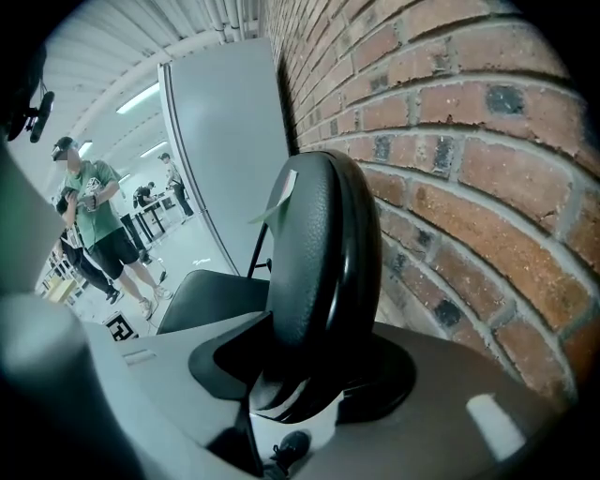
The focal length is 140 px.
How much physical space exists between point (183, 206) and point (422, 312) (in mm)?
4454

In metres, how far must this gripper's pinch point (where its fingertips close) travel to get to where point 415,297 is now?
0.213

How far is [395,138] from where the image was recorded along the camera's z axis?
14.8 cm

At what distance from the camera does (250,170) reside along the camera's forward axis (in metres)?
0.629

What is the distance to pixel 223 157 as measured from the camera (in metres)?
0.561

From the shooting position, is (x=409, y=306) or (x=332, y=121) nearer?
(x=409, y=306)

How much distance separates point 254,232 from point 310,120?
2.082 ft

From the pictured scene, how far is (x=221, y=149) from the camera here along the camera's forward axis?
539 millimetres

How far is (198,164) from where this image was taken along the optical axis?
0.544 meters

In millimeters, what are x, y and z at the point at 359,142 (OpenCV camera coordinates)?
(115, -198, 225)

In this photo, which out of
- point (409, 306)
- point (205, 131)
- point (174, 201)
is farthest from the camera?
point (174, 201)

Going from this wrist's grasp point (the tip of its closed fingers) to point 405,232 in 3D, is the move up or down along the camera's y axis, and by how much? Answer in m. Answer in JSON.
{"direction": "up", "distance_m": 0.074}

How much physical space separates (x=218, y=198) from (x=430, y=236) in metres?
0.821

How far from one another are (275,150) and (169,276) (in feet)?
6.384

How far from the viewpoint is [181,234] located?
2269mm

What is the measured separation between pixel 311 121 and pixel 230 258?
870mm

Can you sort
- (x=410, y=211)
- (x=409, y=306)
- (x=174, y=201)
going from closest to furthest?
(x=410, y=211) < (x=409, y=306) < (x=174, y=201)

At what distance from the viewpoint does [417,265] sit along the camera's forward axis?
175 millimetres

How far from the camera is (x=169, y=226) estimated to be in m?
2.733

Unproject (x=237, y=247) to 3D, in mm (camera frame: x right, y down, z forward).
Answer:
(-392, 12, 857)

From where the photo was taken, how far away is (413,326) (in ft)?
0.631

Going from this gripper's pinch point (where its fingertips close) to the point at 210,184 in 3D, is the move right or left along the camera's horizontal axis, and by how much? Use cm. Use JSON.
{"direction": "left", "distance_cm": 44.1}

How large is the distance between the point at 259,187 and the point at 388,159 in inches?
25.16

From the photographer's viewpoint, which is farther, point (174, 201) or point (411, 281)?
point (174, 201)

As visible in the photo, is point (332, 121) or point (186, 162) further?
point (186, 162)

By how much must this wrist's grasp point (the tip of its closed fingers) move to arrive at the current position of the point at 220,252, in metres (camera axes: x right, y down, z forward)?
(-0.502, -0.011, 0.743)

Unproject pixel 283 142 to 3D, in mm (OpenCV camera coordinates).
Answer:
(-76, -499, 588)
